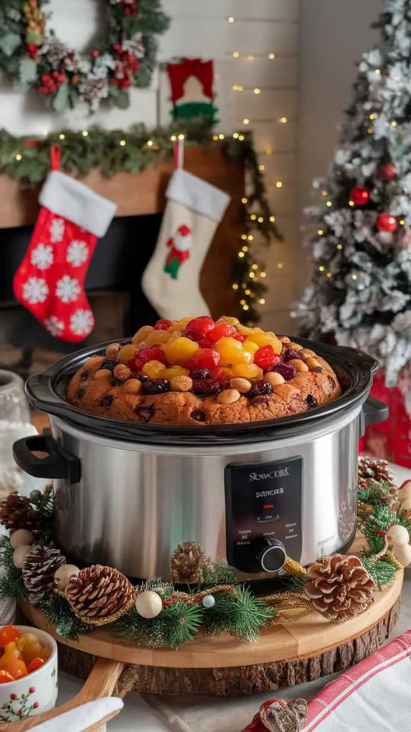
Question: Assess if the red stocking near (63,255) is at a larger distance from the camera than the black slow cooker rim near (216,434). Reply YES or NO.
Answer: YES

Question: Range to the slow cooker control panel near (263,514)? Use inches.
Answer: 51.4 inches

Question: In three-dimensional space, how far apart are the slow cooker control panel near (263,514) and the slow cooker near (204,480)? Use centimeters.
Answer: 7.6 centimeters

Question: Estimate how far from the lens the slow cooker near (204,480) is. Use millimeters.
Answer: 1282 millimeters

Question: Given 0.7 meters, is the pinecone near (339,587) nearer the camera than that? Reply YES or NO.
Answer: NO

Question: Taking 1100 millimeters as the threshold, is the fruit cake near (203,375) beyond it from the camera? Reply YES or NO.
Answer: YES

